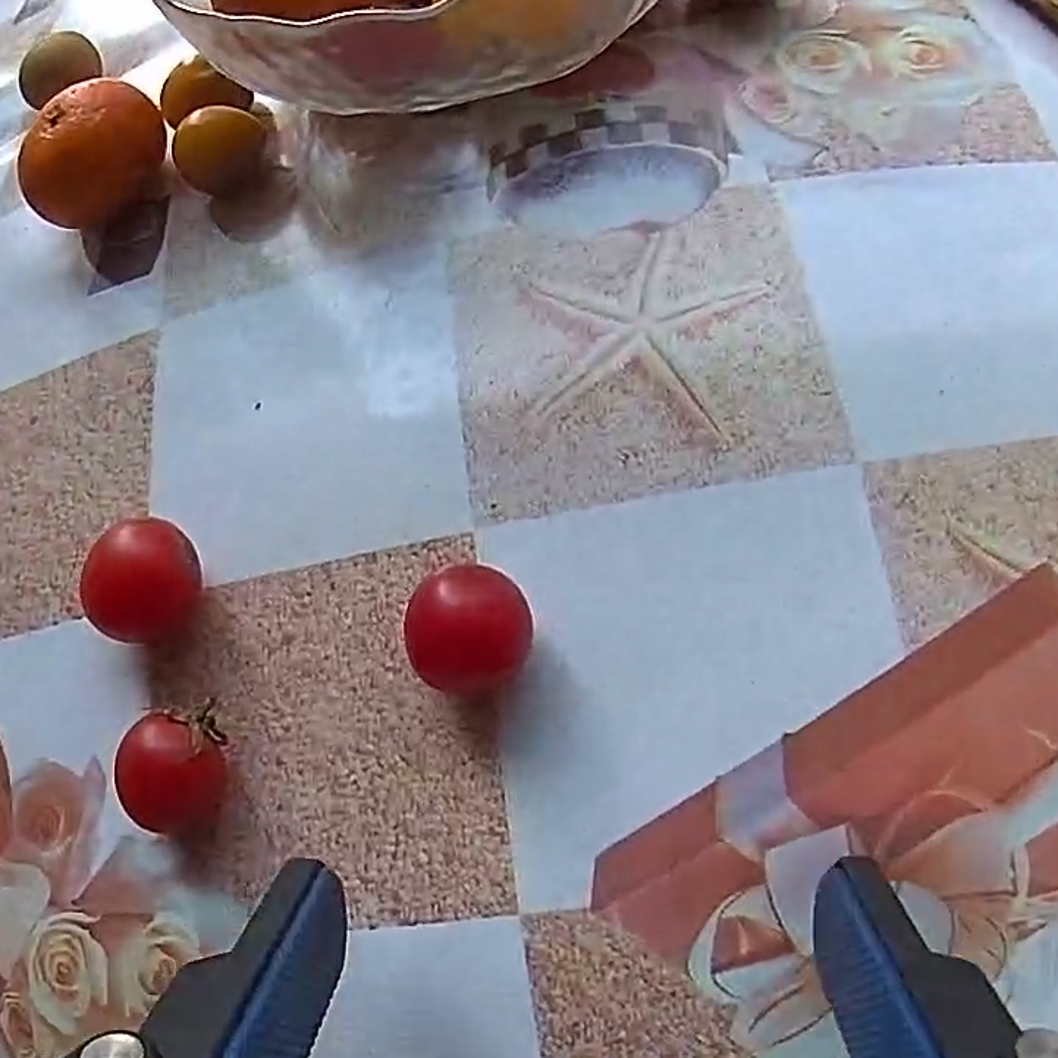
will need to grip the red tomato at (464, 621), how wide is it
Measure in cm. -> Probably around 2.0 centimetres.
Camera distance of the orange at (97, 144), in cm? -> 16.1 centimetres or so.
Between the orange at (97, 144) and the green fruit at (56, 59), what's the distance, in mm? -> Roughly 67 millimetres.
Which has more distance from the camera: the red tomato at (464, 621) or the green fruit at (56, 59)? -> The green fruit lies farther out.
